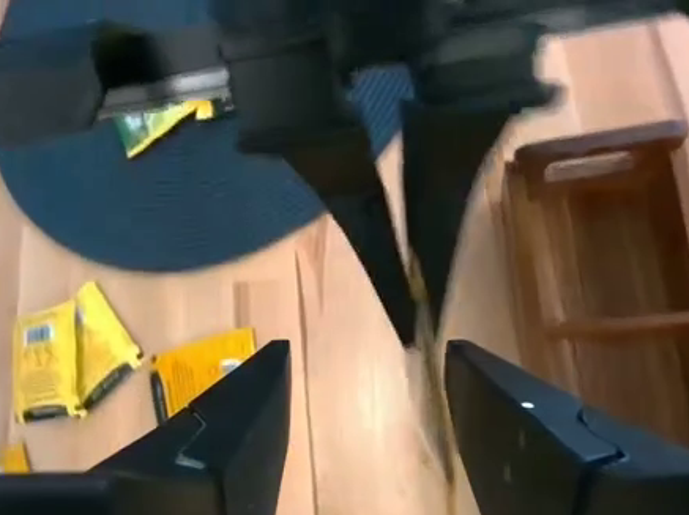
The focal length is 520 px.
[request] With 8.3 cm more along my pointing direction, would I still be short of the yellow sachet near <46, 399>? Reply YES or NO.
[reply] YES
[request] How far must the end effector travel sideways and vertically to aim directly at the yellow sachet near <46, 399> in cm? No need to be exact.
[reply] left 20, down 14
